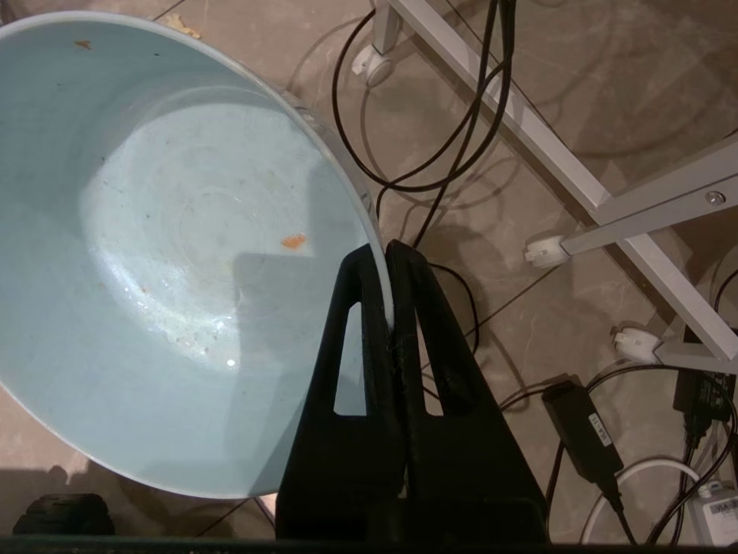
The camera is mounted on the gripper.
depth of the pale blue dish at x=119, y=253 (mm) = 163
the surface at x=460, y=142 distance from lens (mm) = 685
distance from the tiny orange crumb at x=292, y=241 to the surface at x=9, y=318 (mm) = 87
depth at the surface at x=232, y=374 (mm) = 178
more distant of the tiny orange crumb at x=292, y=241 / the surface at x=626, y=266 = surface at x=626, y=266
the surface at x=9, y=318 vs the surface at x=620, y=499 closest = surface at x=9, y=318
